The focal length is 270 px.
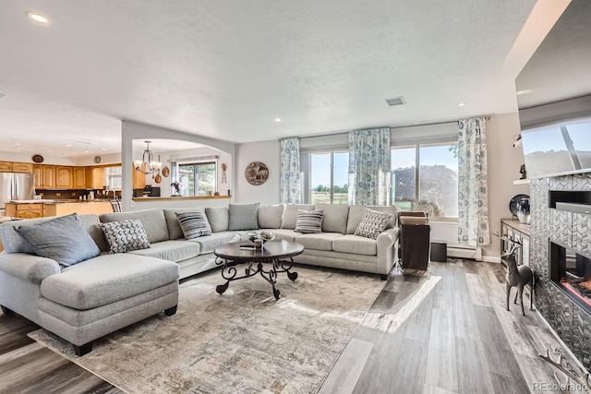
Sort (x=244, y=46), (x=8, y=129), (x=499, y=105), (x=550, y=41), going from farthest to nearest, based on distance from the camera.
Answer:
(x=8, y=129)
(x=499, y=105)
(x=244, y=46)
(x=550, y=41)

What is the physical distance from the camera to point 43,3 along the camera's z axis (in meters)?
1.86

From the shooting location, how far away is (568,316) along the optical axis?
1975 mm

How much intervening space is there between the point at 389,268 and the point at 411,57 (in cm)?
263

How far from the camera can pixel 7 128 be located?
5.51m

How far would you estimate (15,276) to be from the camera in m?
2.34

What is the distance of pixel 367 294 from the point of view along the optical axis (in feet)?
10.4

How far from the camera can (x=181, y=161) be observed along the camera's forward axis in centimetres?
875

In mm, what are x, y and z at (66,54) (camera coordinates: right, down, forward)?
(-2162, -1345, 2572)

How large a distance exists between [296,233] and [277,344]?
257 centimetres

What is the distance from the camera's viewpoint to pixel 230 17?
6.72 ft

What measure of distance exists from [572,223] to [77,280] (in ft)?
12.0

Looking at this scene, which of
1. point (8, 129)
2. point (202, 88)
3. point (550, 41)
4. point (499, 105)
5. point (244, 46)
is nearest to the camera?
point (550, 41)

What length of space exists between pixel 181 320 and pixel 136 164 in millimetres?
7690

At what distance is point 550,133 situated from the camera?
207 centimetres

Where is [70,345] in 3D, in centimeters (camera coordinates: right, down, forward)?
(-174, 115, 210)

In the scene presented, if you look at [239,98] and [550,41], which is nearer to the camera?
[550,41]

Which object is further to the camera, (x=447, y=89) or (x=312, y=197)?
(x=312, y=197)

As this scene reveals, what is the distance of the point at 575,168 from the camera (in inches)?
71.9

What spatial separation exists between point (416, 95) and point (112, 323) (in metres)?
4.19

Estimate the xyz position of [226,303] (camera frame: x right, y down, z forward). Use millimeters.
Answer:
(-737, 1137, 2912)

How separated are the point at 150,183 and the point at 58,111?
5.01 meters

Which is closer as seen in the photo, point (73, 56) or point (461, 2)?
point (461, 2)
